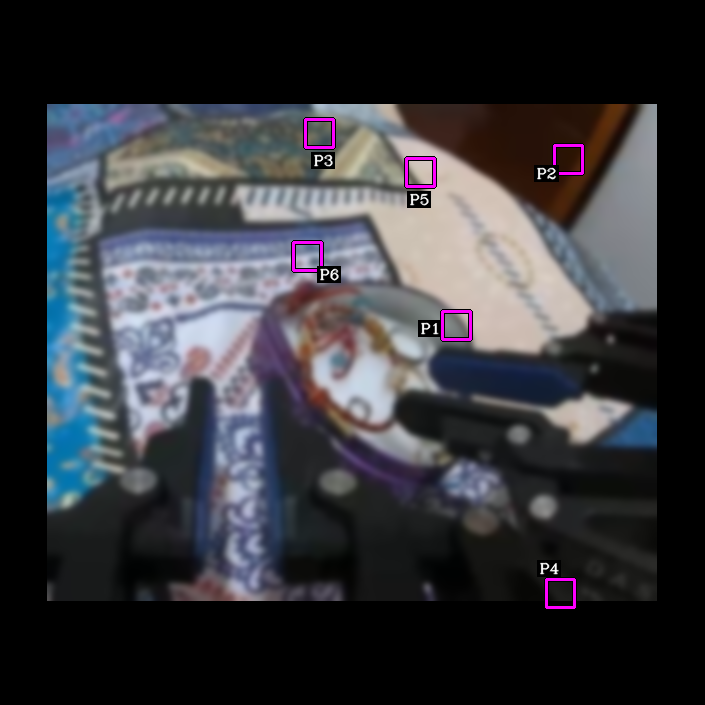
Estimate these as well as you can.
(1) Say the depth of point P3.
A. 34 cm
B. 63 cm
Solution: A
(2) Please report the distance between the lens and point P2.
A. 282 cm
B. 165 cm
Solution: B
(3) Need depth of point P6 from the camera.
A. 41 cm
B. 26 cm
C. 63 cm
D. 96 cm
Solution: B
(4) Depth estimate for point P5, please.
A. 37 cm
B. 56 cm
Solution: A
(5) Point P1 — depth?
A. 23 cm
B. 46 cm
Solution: A
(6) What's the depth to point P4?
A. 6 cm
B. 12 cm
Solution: A
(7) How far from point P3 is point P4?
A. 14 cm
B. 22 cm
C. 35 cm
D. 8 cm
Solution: C
